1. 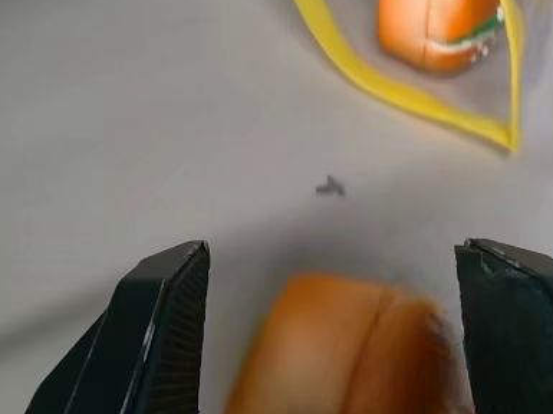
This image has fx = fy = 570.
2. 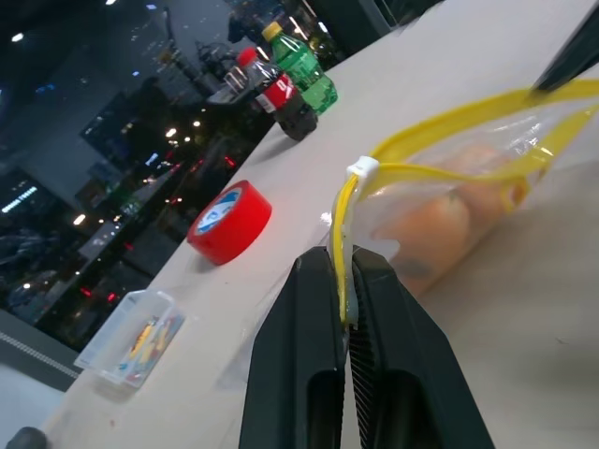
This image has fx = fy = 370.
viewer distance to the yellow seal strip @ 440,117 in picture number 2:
13 centimeters
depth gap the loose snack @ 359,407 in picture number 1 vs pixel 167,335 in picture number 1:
3 centimeters
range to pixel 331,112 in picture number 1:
18 centimeters
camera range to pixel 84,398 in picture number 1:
6 centimeters
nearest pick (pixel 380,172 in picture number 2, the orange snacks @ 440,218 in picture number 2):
pixel 380,172 in picture number 2
